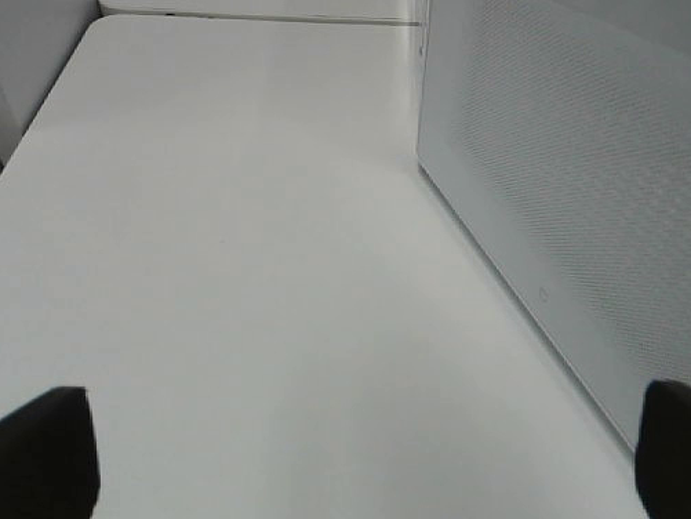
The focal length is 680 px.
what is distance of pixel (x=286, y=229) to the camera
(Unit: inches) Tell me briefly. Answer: The range from the camera to pixel (x=286, y=229) is 20.2in.
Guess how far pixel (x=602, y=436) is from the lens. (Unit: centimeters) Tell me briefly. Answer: Pixel (x=602, y=436) sits 39.5cm from the camera.
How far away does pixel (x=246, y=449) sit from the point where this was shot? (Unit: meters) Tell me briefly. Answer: Pixel (x=246, y=449) appears at a camera distance of 0.395m.
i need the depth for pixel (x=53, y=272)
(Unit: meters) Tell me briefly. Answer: Relative to the camera, pixel (x=53, y=272) sits at a depth of 0.489m.
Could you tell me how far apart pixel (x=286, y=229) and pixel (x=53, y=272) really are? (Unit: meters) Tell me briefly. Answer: Pixel (x=286, y=229) and pixel (x=53, y=272) sit about 0.165m from each other.
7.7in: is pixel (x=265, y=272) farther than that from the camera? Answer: Yes
